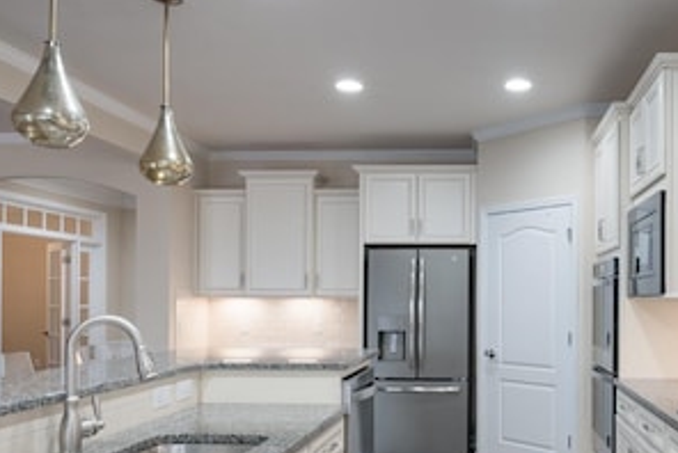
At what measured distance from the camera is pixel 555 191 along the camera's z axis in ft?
15.5

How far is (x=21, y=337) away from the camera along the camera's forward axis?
7577 mm

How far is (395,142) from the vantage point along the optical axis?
5958 millimetres

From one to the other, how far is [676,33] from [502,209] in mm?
2031

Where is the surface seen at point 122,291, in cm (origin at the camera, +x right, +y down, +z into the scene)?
(-241, 81, 842)

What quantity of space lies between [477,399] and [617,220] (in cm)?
219

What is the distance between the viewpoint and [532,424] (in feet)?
15.5

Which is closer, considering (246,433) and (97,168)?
(246,433)

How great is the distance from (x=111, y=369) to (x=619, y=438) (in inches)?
97.7

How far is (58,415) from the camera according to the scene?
2.05 meters

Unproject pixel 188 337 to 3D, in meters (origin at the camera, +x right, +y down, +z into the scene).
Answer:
(-1.25, 0.99, 6.15)

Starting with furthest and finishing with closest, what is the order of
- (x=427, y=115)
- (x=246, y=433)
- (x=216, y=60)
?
1. (x=427, y=115)
2. (x=216, y=60)
3. (x=246, y=433)

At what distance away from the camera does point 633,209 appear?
346 cm

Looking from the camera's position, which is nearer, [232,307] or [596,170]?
[596,170]

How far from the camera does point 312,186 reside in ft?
20.2

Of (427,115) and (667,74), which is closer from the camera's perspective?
(667,74)

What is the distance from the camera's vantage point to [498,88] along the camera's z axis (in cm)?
433

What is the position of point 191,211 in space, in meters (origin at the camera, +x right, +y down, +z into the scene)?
(-1.22, -0.09, 6.33)

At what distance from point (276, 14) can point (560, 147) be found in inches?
88.6

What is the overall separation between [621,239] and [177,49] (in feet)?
8.80

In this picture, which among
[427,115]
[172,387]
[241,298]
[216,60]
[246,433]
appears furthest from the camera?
[241,298]

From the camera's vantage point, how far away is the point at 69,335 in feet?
6.45

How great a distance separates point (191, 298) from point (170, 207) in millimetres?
852
